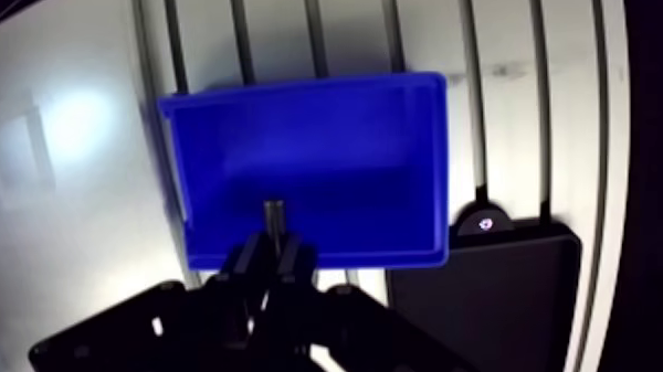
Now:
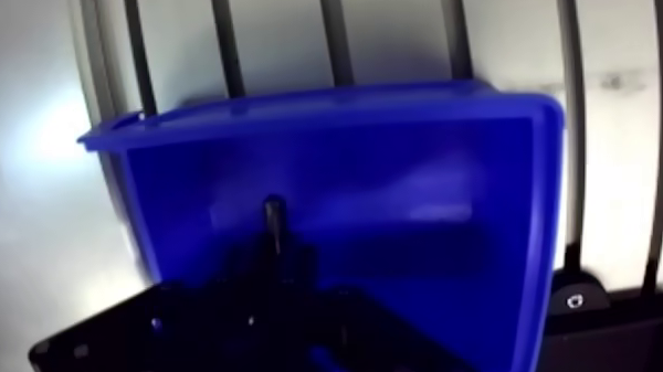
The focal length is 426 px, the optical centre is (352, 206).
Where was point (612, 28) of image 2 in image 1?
[500, 35]
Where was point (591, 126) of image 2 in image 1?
[487, 100]
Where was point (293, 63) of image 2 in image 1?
[288, 61]
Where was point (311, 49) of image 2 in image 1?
[300, 52]
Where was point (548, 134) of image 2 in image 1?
[438, 93]
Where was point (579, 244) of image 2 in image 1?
[486, 185]
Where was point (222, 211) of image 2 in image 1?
[235, 163]
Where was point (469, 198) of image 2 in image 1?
[404, 148]
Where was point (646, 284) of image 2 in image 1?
[543, 216]
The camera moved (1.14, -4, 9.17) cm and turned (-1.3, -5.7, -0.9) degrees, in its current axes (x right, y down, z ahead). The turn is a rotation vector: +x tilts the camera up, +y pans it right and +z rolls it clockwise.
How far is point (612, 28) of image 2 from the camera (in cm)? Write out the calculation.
Same point in image 1: (500, 35)
Lens distortion: too large to triangulate
Depth by eye ~ 14.5 cm
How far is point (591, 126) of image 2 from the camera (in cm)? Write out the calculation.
Same point in image 1: (487, 100)
Lens distortion: too large to triangulate
Depth by eye ~ 16.3 cm
